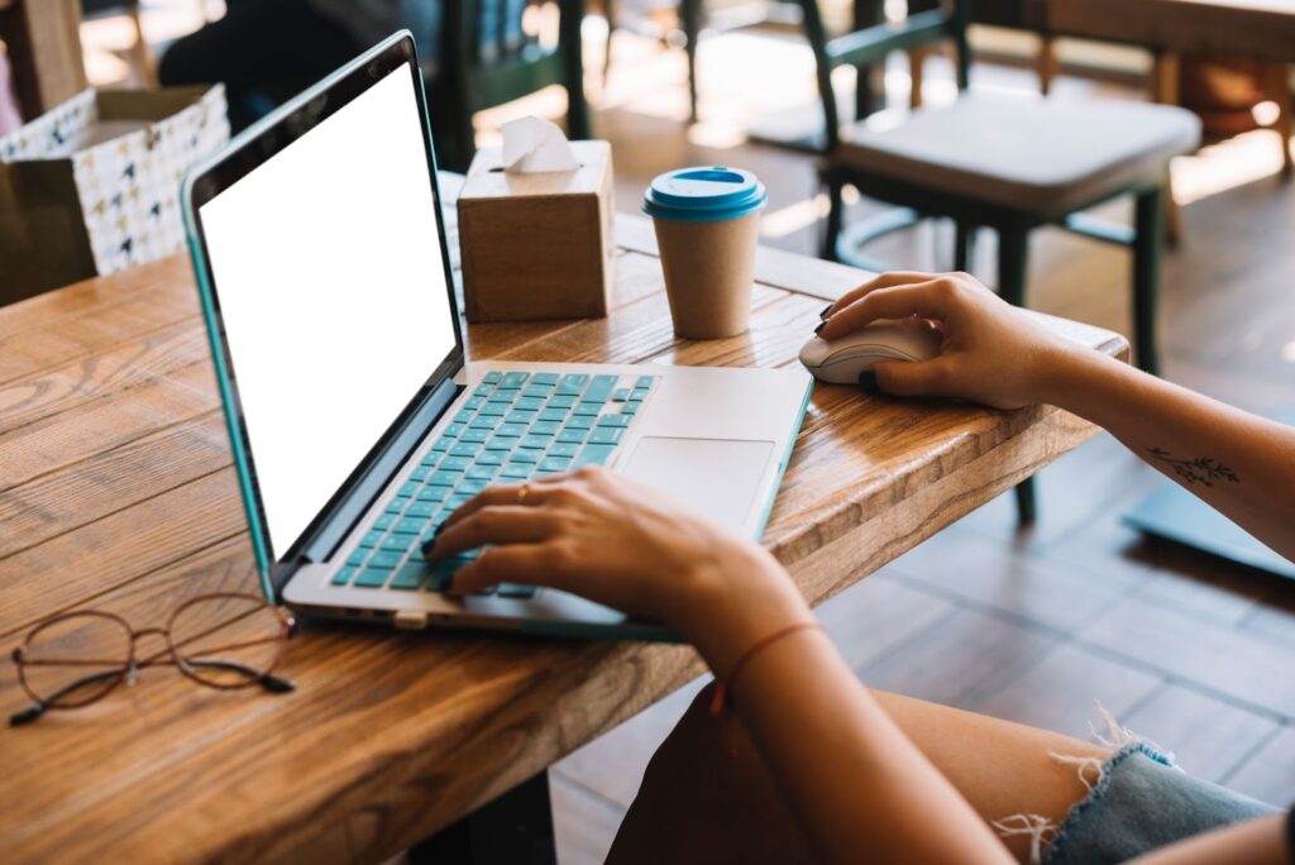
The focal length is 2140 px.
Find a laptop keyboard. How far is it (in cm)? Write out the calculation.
Location: (490, 455)
Edge pixels: (331, 583), (653, 376)
Size in the image = √((653 - 331)² + (583 - 376)²) = 383 px
Actual size ≈ 20.5 cm
Depth = focal length × actual size / size in the image = 2140 × 20.5 / 383 = 114.5 cm
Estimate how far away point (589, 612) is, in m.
1.01
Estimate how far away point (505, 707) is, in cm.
98.8
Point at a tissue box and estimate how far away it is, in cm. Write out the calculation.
Location: (538, 238)
Edge pixels: (498, 320), (582, 142)
Size in the image = √((582 - 498)² + (320 - 142)²) = 197 px
Actual size ≈ 12.5 cm
Depth = focal length × actual size / size in the image = 2140 × 12.5 / 197 = 135.8 cm
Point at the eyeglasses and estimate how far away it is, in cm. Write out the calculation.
Location: (191, 649)
Edge pixels: (19, 669), (291, 631)
Size in the image = √((291 - 19)² + (669 - 631)²) = 275 px
Actual size ≈ 13.2 cm
Depth = focal length × actual size / size in the image = 2140 × 13.2 / 275 = 102.7 cm
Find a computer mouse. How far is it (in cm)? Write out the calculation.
Location: (869, 348)
Edge pixels: (802, 363), (939, 333)
Size in the image = √((939 - 802)² + (363 - 333)²) = 140 px
Actual size ≈ 8.1 cm
Depth = focal length × actual size / size in the image = 2140 × 8.1 / 140 = 123.8 cm
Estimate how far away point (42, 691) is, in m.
1.01
